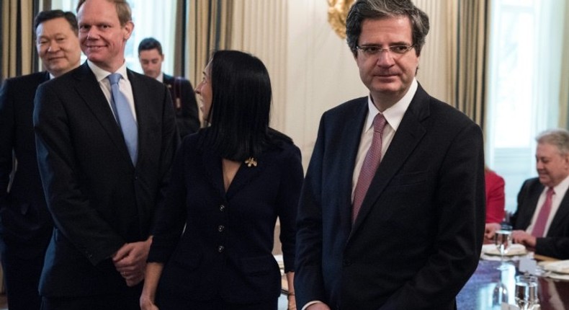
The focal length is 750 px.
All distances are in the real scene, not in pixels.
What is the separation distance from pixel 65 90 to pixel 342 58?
436 cm

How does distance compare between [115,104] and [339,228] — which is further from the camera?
[115,104]

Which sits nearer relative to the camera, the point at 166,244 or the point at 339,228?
the point at 339,228

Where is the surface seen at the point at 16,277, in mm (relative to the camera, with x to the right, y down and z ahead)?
(-1090, 496, 3035)

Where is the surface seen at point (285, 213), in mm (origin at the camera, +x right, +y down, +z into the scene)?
(3, 183, 2357)

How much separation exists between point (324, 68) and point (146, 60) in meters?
1.89

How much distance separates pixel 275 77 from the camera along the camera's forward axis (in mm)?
6348

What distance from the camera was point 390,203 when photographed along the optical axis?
1793 mm

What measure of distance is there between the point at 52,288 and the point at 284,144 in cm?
93

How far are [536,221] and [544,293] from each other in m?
1.65

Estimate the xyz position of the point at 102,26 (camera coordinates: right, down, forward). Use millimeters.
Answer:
(-642, -454, 2637)

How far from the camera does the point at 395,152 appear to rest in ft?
5.98

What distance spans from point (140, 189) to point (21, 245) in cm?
72

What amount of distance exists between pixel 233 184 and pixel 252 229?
0.15 meters

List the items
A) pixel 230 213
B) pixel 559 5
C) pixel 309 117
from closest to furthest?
pixel 230 213
pixel 309 117
pixel 559 5

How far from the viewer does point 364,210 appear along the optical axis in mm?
1814

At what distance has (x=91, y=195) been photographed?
101 inches

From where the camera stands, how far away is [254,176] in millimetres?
2316

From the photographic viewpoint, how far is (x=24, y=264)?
9.91ft

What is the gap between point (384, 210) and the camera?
179 centimetres

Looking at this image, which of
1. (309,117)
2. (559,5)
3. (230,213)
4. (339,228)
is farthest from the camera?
(559,5)

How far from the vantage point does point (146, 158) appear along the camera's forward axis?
8.68 ft

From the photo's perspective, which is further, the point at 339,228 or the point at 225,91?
the point at 225,91
